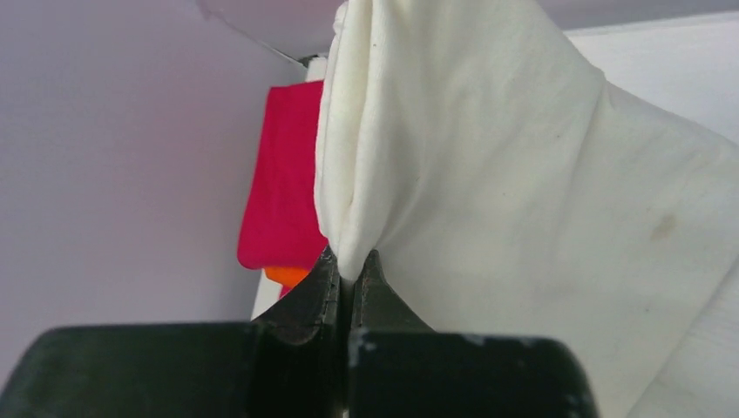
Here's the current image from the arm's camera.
nearer the camera? pixel [220, 56] or pixel [262, 250]
[A] pixel [262, 250] [B] pixel [220, 56]
A
From the camera, how far is pixel [81, 252]?
[A] 9 inches [B] 15 inches
B
Can you estimate how far pixel [220, 56] is from pixel [121, 209]?
[A] 8 inches [B] 15 inches [C] 5 inches
A
closer one? pixel [50, 73] / pixel [121, 209]
[A] pixel [50, 73] [B] pixel [121, 209]
A
Work out how far pixel [621, 64] is from pixel [50, 73].
[A] 19 inches [B] 10 inches
A
